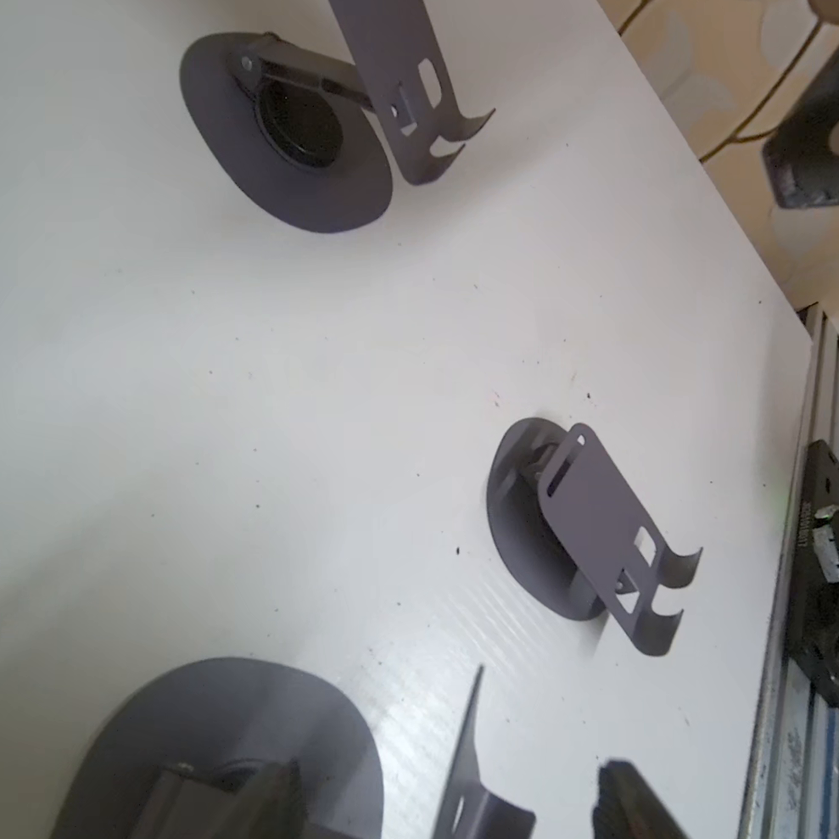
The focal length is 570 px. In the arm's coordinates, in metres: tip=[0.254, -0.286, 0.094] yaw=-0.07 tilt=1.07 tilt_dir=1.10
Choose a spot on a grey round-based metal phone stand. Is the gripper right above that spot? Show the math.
Grey round-based metal phone stand: pixel (579, 542)
Spot straight below the gripper: (276, 785)
Offset right in the picture ≈ 0.107 m
Offset up in the picture ≈ 0.081 m
Picture right, in the arm's axes = (cos(yaw), sin(yaw)) = (cos(-0.07), sin(-0.07)) = (0.998, -0.070)
Picture up, in the arm's axes = (-sin(yaw), cos(yaw)) = (0.070, 0.998)
Move = offset right × picture right + offset up × picture up = 0.107 × (0.998, -0.070) + 0.081 × (0.070, 0.998) = (0.112, 0.073) m
Goal = tip + move = (0.254, -0.286) + (0.112, 0.073) = (0.366, -0.213) m
Length of the move = √(0.112² + 0.073²) = 0.134 m
Lined up (within 0.02 m)? 0.134 ≥ 0.02, so no
